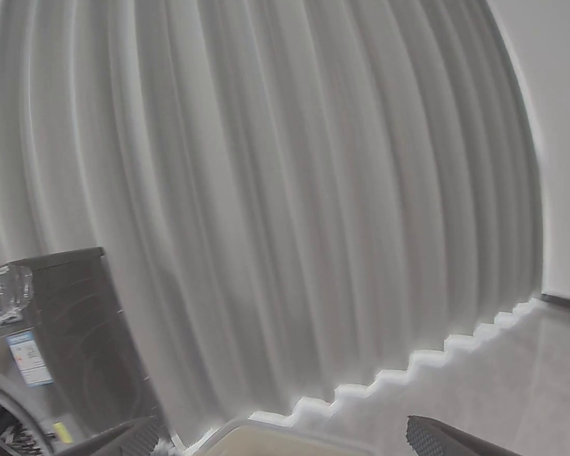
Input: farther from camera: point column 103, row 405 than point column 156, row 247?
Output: no
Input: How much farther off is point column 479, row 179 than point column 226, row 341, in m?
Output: 0.242 meters
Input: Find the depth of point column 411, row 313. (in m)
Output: 1.068 meters
